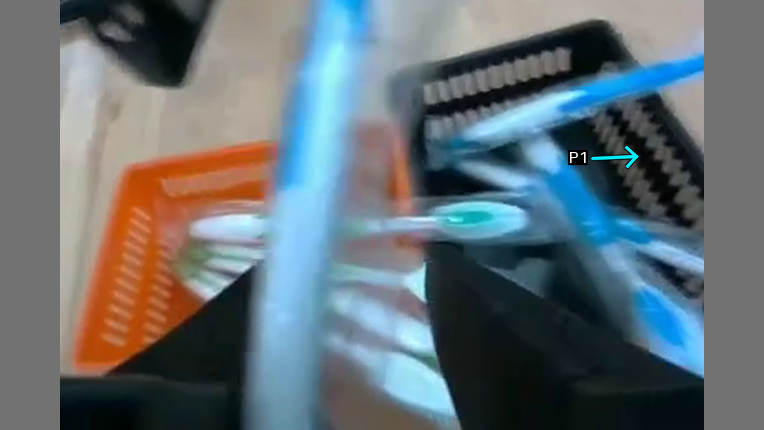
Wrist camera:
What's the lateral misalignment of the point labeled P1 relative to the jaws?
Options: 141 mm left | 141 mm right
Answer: 141 mm right
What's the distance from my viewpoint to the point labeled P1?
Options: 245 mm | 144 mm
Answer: 245 mm
